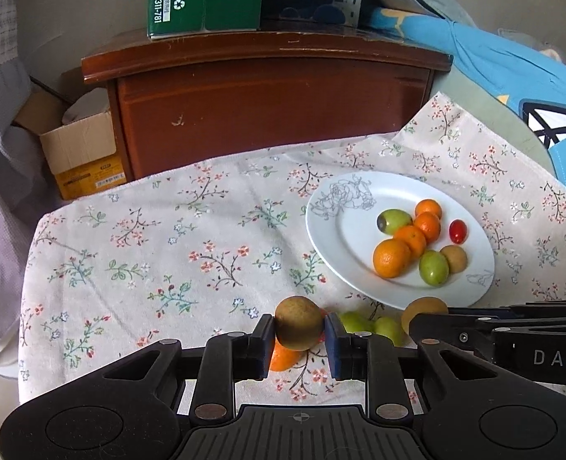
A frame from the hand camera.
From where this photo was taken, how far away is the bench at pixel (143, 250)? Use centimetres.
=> roughly 27.5 cm
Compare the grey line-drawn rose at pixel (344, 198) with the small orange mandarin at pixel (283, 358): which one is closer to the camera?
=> the small orange mandarin
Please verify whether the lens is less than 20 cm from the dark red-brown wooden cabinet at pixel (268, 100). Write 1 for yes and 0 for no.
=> 0
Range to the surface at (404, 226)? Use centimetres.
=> roughly 27.7 cm
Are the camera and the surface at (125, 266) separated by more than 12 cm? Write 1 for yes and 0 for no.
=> 1
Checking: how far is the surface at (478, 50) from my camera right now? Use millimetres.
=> roughly 329 mm
